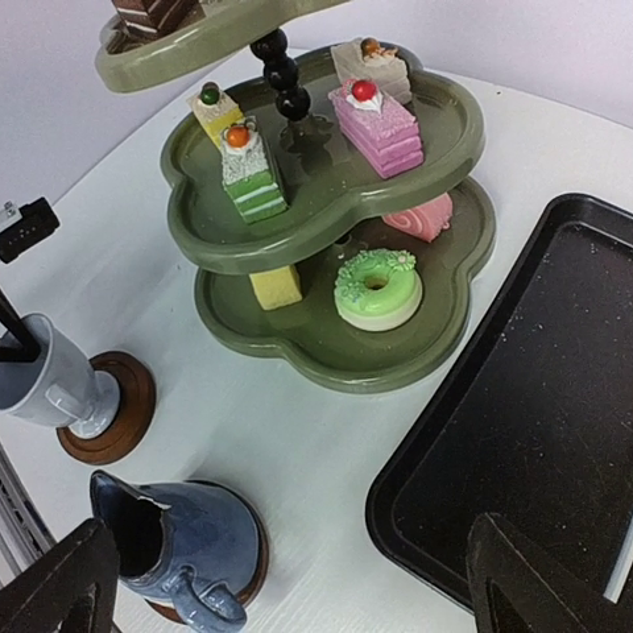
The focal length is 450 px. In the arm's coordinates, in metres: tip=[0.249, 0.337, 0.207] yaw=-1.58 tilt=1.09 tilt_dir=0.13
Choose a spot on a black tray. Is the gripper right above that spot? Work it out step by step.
Black tray: pixel (534, 434)
Spot straight below the gripper: (380, 573)
Error right in the picture ≈ 0.116 m
Error up in the picture ≈ 0.079 m
Picture right, in the arm's axes = (cos(yaw), sin(yaw)) = (cos(-1.58), sin(-1.58)) = (-0.009, -1.000)
Picture up, in the arm's axes = (-sin(yaw), cos(yaw)) = (1.000, -0.009)
Move = error right · picture right + error up · picture up = 0.116 · (-0.009, -1.000) + 0.079 · (1.000, -0.009) = (0.078, -0.117) m
Target = tip + move = (0.249, 0.337) + (0.078, -0.117) = (0.327, 0.220) m
Distance to move = √(0.078² + (-0.117)²) = 0.141 m
Lined up (within 0.02 m)? 0.141 ≥ 0.02, so no
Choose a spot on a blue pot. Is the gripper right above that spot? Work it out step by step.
Blue pot: pixel (186, 537)
Spot straight below the gripper: (380, 573)
Error right in the picture ≈ -0.097 m
Error up in the picture ≈ 0.020 m
Picture right, in the arm's axes = (cos(yaw), sin(yaw)) = (cos(-1.58), sin(-1.58)) = (-0.009, -1.000)
Picture up, in the arm's axes = (-sin(yaw), cos(yaw)) = (1.000, -0.009)
Move = error right · picture right + error up · picture up = -0.097 · (-0.009, -1.000) + 0.020 · (1.000, -0.009) = (0.021, 0.097) m
Target = tip + move = (0.249, 0.337) + (0.021, 0.097) = (0.270, 0.434) m
Distance to move = √(0.021² + 0.097²) = 0.099 m
Lined up (within 0.02 m)? 0.099 ≥ 0.02, so no
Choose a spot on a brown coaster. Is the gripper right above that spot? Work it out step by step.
Brown coaster: pixel (133, 418)
Spot straight below the gripper: (380, 573)
Error right in the picture ≈ -0.194 m
Error up in the picture ≈ 0.128 m
Picture right, in the arm's axes = (cos(yaw), sin(yaw)) = (cos(-1.58), sin(-1.58)) = (-0.009, -1.000)
Picture up, in the arm's axes = (-sin(yaw), cos(yaw)) = (1.000, -0.009)
Move = error right · picture right + error up · picture up = -0.194 · (-0.009, -1.000) + 0.128 · (1.000, -0.009) = (0.130, 0.193) m
Target = tip + move = (0.249, 0.337) + (0.130, 0.193) = (0.379, 0.530) m
Distance to move = √(0.130² + 0.193²) = 0.233 m
Lined up (within 0.02 m)? 0.233 ≥ 0.02, so no
